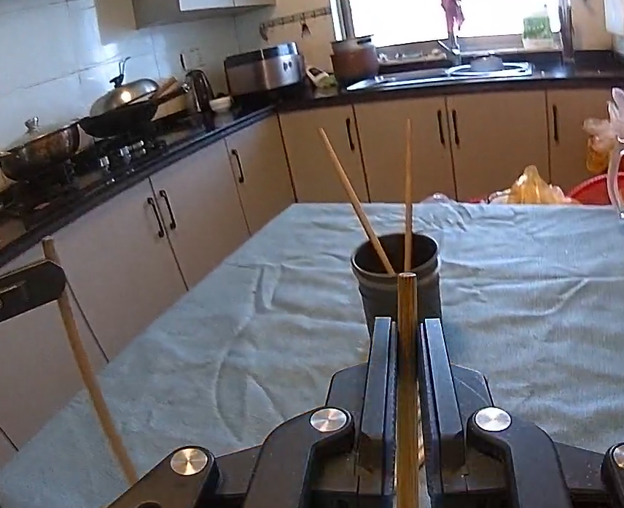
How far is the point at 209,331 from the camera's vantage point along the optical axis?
1.753ft

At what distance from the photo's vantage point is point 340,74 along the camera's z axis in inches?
78.37

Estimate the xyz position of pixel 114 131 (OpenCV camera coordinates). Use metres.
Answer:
(-0.725, -0.410, 1.453)

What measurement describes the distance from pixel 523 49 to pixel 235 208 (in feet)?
4.822

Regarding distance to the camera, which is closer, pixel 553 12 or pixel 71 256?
pixel 71 256

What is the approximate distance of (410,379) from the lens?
108 mm

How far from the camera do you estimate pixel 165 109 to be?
6.494ft

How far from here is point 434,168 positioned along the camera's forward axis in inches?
65.01

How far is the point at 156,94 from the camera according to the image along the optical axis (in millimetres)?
1454

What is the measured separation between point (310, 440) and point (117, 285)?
126.6 centimetres

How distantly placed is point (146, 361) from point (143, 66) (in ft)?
5.694

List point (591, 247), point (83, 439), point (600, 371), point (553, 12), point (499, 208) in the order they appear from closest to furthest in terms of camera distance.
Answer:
point (600, 371) → point (83, 439) → point (591, 247) → point (499, 208) → point (553, 12)

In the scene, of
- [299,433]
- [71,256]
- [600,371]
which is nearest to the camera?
[299,433]

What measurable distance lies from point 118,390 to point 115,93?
1268mm

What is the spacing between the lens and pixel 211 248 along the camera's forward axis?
155.9 cm

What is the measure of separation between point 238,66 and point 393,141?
76.0 cm

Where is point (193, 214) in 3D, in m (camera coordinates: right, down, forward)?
(-0.402, -0.126, 1.472)

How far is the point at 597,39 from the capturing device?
4.874 ft

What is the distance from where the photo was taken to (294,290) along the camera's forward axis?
58.4cm

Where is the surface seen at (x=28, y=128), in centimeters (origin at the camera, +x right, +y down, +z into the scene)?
(-90.3, -35.1, 115.2)

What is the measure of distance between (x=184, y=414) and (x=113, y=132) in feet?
4.346

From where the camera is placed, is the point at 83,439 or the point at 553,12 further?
the point at 553,12

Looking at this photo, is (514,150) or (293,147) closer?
(514,150)
